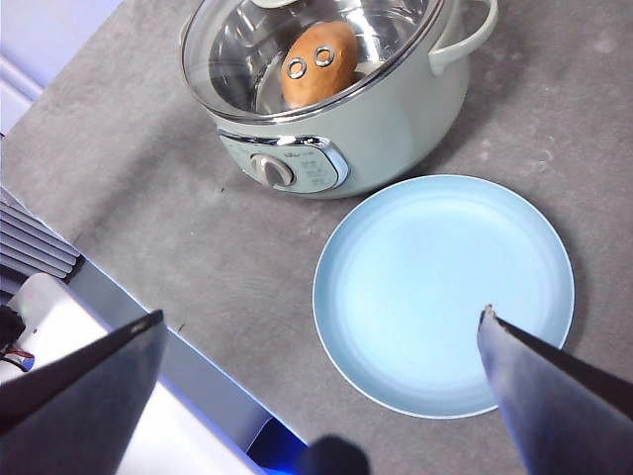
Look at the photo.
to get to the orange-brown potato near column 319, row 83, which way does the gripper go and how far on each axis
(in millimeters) It's 3 millimetres left, 55 millimetres up and 303 millimetres forward.
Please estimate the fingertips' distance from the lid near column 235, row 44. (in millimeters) 394 millimetres, roughly.
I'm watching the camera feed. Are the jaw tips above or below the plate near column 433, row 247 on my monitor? The jaw tips appear below the plate near column 433, row 247 in the photo.
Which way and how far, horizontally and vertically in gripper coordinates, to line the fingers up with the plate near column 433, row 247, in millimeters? Aligning the claw with the plate near column 433, row 247 in the end effector's frame takes 95 millimetres right and 76 millimetres down.
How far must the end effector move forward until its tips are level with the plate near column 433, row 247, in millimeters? The plate near column 433, row 247: 240 millimetres.
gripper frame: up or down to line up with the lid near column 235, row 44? To aim directly at the lid near column 235, row 44, the end effector must shift, in its own frame, up.
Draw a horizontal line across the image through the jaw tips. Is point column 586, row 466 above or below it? In the image, point column 586, row 466 is below the jaw tips.
